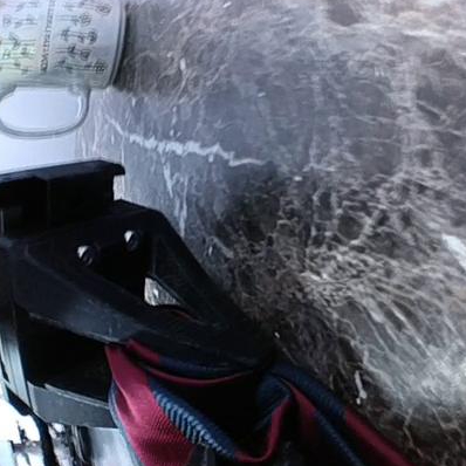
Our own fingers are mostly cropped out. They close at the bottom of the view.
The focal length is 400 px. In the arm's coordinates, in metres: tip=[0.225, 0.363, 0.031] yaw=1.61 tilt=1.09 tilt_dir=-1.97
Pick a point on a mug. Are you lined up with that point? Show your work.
Mug: pixel (43, 39)
Where the gripper would land if lowered straight down: (243, 460)
Gap right in the picture ≈ -0.215 m
Gap up in the picture ≈ 0.208 m
Picture right, in the arm's axes = (cos(yaw), sin(yaw)) = (cos(1.61), sin(1.61)) = (-0.039, 0.999)
Picture up, in the arm's axes = (-sin(yaw), cos(yaw)) = (-0.999, -0.039)
Move = gap right × picture right + gap up × picture up = -0.215 × (-0.039, 0.999) + 0.208 × (-0.999, -0.039) = (-0.199, -0.223) m
New position = tip + move = (0.225, 0.363) + (-0.199, -0.223) = (0.026, 0.140) m
Distance to move = √((-0.199)² + (-0.223)²) = 0.299 m
Lined up (within 0.02 m)? 0.299 ≥ 0.02, so no
